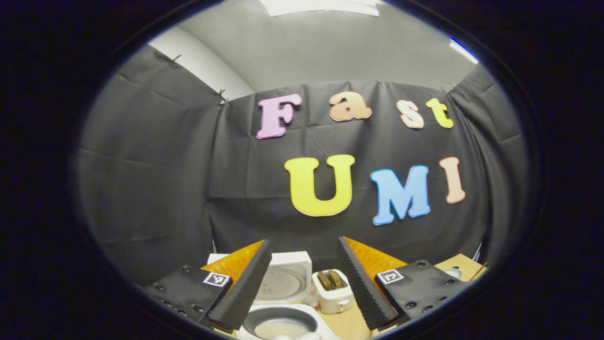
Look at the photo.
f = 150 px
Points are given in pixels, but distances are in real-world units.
Q1. What's the straight distance from the point at (352, 253) over to the point at (303, 241)?
A1. 69.5 cm.

Q2. What's the depth to the point at (321, 106)?
A2. 87.5 cm.

Q3. Estimate the camera's range to the point at (375, 272).
A3. 7.2 cm.

Q4. When you look at this picture and think about how far things are from the camera, which would you say is nearer, the point at (352, 253) or the point at (386, 209)?
A4. The point at (352, 253).

Q5. How far is the point at (375, 272) to the point at (321, 106)?
A5. 97.8 cm.

Q6. please estimate depth for the point at (314, 114)
A6. 87.3 cm.

Q7. What depth would a depth sensor at the camera report for the point at (398, 217)?
A7. 65.1 cm.

Q8. distance from camera to the point at (303, 241)?
A8. 71.4 cm.

